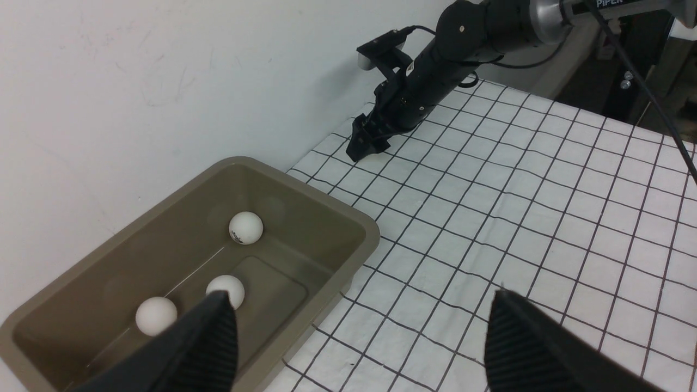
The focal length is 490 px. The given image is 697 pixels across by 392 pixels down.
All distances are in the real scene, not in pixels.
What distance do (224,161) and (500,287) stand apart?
35.0 cm

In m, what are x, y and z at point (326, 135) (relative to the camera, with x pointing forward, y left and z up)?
(0.759, 0.037, 0.103)

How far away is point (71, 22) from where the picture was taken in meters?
0.384

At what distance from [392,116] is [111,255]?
355mm

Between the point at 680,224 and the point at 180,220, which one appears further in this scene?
the point at 680,224

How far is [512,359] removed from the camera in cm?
10.2

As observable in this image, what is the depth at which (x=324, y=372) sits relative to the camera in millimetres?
489

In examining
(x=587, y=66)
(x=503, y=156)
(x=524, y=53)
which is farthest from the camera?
(x=587, y=66)

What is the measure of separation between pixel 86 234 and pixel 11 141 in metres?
0.122

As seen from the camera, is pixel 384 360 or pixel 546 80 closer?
pixel 384 360

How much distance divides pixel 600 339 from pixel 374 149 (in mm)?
332

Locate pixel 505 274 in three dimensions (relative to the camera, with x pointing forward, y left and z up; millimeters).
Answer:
(566, -178, -83)

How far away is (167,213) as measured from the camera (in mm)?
528

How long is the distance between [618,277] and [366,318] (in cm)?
28.8

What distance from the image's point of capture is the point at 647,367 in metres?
0.478

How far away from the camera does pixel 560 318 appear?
52.1 cm

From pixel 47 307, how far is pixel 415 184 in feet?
1.465

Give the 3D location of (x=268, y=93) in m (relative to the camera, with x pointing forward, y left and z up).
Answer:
(0.612, 0.102, 0.135)

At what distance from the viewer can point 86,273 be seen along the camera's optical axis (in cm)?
47.2

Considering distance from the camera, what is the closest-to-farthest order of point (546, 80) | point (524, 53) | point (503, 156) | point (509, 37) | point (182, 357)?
point (182, 357), point (509, 37), point (524, 53), point (503, 156), point (546, 80)

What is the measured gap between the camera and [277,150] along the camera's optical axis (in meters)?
0.673

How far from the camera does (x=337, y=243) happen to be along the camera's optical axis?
54.1 centimetres

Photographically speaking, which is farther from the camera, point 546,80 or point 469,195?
point 546,80
